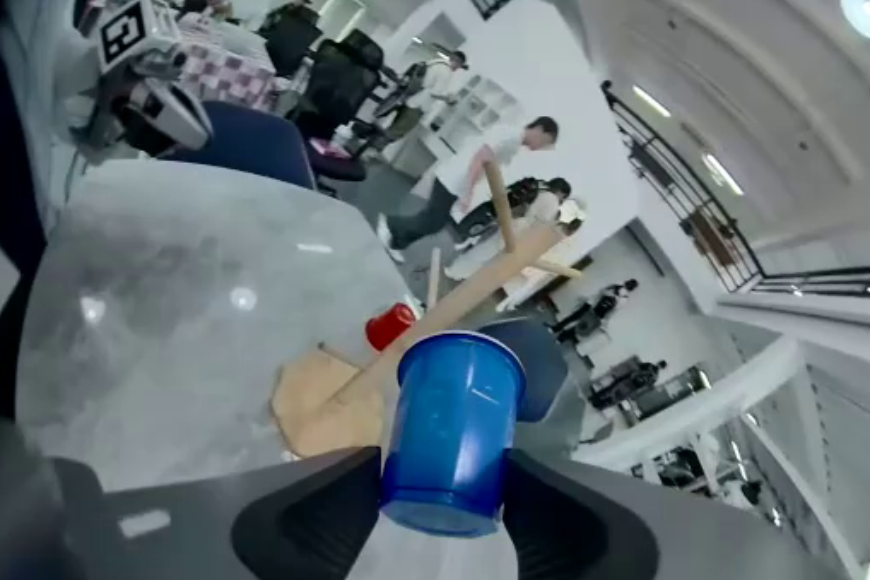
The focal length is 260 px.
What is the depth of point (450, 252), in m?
3.19
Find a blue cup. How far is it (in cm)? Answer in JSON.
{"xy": [448, 428], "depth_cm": 9.4}
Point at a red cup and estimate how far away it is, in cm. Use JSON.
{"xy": [392, 324], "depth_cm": 42.9}
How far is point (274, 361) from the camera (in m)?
0.31
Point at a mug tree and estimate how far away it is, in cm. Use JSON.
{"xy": [325, 404], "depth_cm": 31.7}
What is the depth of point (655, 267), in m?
3.99
